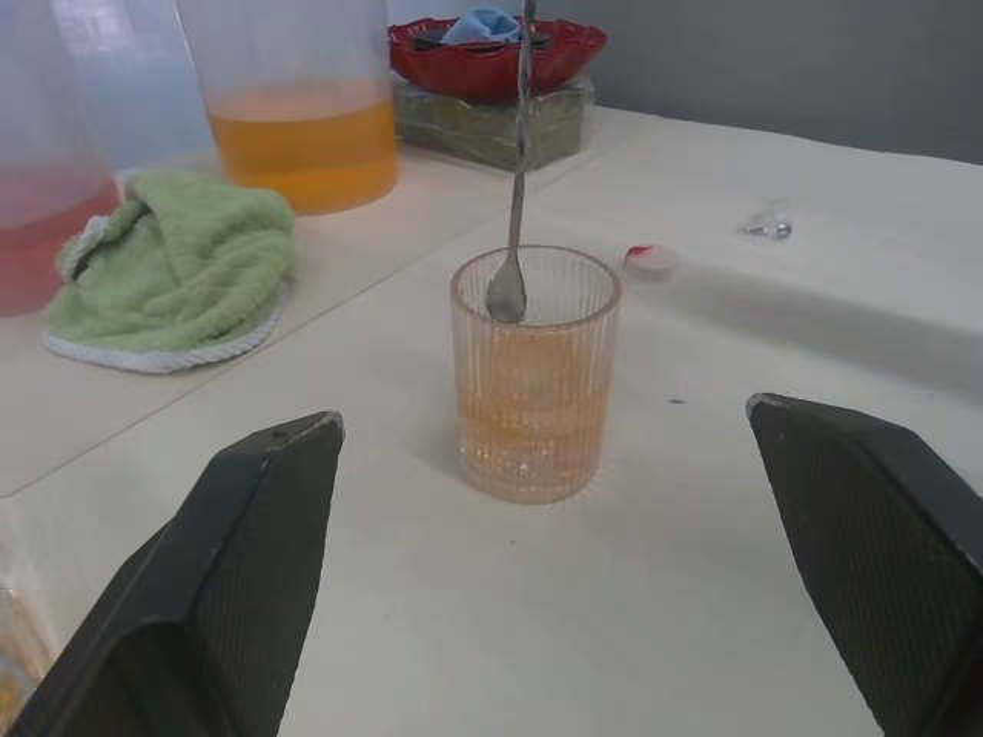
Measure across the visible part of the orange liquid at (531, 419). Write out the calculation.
Real size ≈ 6.1 cm
Endpoints: (461, 419), (602, 419)
Size in pixels = 602 - 461 = 141 px
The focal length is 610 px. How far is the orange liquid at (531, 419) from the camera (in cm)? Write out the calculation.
Distance from the camera = focal length × real size / size in pixels = 610 × 6.1 / 141 = 26.4 cm
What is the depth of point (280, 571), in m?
0.074
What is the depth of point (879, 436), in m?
0.074
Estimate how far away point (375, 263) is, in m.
0.456
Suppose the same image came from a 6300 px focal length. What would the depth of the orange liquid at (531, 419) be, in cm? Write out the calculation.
Distance from the camera = focal length × real size / size in pixels = 6300 × 6.1 / 141 = 272.6 cm
